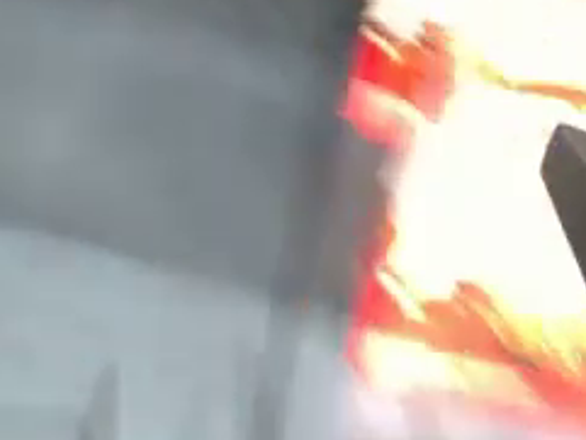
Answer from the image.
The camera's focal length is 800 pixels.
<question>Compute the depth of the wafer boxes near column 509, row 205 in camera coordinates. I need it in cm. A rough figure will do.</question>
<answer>25 centimetres.</answer>
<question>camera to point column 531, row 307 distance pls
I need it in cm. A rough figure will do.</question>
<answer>29 centimetres.</answer>
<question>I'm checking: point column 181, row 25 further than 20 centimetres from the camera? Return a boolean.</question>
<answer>True</answer>
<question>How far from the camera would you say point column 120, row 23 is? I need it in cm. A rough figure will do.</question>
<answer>43 centimetres.</answer>
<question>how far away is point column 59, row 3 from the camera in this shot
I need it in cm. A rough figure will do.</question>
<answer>43 centimetres.</answer>
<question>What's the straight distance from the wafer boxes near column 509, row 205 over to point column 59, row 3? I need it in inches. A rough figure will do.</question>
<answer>11 inches.</answer>
